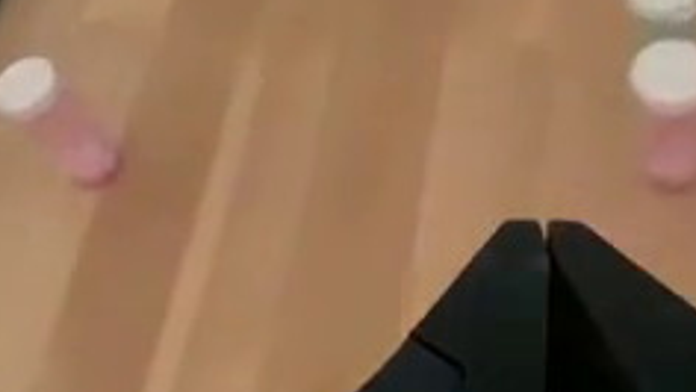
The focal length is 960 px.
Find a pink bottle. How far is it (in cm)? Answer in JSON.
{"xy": [30, 98], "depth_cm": 36.2}
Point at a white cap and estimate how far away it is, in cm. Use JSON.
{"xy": [673, 69], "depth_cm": 31.7}
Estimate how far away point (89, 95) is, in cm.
44.1
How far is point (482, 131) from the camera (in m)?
0.391
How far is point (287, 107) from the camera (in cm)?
41.7
